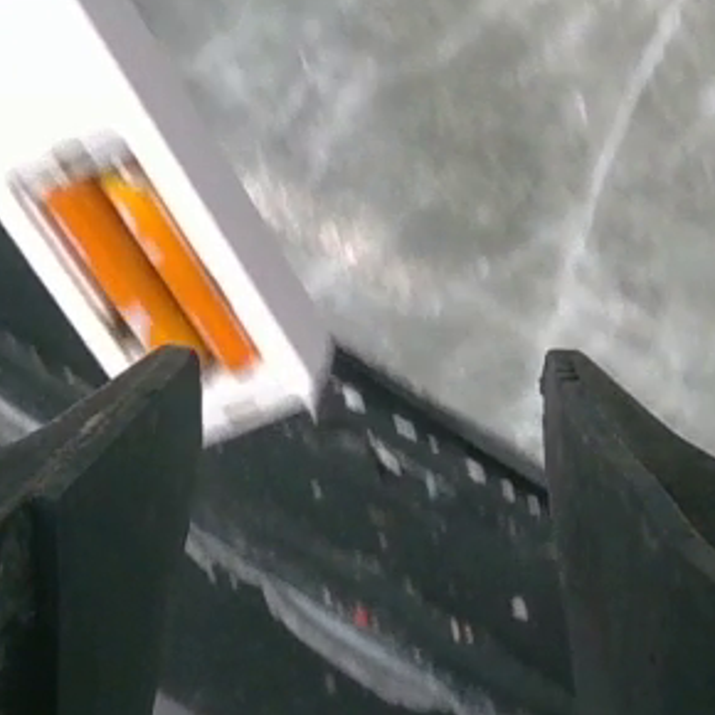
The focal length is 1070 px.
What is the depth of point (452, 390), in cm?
29.3
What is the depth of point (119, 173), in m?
0.177
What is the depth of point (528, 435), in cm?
28.9
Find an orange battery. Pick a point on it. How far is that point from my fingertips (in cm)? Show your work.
Where the fingertips would meet: at (365, 366), depth ~ 14.9 cm
Orange battery: at (129, 193), depth ~ 17.9 cm
Forward = object depth - fingertip depth = 17.9 - 14.9 = 3.0 cm
Right of the fingertips ~ -4.1 cm
Down from the fingertips ~ -2.5 cm
Distance = sqrt(forward**2 + right**2 + down**2) = sqrt(3.0**2 + (-4.1)**2 + (-2.5)**2) = 5.7 cm
